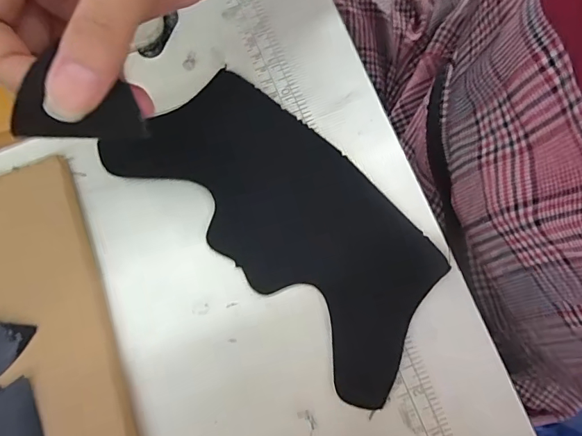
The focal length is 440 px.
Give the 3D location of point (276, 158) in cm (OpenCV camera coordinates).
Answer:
(-0.9, -3.8, 28.5)

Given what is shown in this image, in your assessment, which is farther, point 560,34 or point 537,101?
point 537,101

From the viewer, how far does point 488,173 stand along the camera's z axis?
0.272 metres

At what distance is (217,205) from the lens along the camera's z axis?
10.99 inches

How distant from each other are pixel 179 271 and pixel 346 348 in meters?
0.112

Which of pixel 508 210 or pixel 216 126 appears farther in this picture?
pixel 216 126

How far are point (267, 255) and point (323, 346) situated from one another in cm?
6.5

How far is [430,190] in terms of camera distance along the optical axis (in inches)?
14.07

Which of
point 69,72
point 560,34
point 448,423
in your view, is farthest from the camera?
point 448,423

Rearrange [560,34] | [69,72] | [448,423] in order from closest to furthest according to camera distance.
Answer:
[69,72]
[560,34]
[448,423]

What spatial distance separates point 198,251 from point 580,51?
0.226 meters

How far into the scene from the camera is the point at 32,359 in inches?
9.93

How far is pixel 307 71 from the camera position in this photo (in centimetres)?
30.0

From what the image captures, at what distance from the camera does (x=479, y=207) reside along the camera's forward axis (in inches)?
10.99

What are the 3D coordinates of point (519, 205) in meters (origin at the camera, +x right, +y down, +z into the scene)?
(0.129, -0.007, 0.249)

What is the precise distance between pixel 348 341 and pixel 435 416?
0.067 metres

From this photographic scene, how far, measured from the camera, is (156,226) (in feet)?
0.901

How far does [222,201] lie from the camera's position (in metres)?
0.280

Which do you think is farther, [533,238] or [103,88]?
[533,238]

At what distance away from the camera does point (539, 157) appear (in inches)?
9.62

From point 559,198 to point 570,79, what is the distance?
5.9 centimetres

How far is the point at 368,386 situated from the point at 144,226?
0.166 metres

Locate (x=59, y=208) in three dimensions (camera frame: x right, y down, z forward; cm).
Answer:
(-14.3, -0.6, 27.1)
